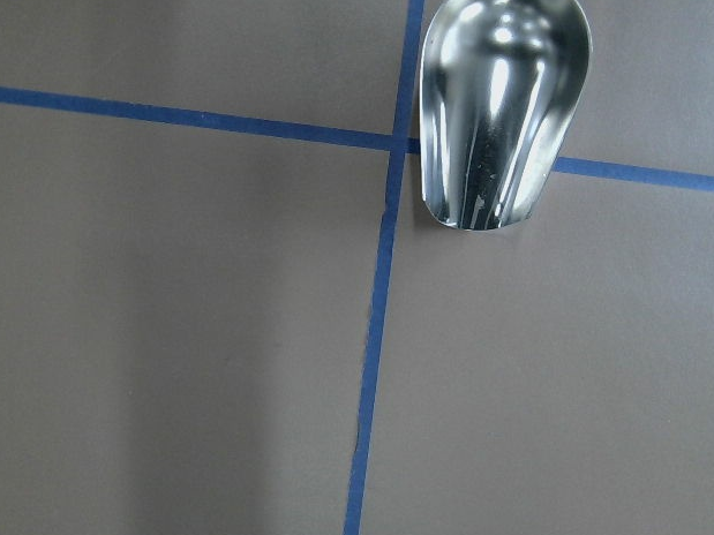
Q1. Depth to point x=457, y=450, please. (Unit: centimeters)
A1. 35.3

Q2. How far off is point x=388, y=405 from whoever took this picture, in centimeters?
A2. 35.0

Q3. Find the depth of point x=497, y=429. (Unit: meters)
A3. 0.354

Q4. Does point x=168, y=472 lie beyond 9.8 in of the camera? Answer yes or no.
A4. Yes

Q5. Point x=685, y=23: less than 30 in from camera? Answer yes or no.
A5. Yes

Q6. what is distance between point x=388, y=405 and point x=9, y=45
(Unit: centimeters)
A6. 33.2

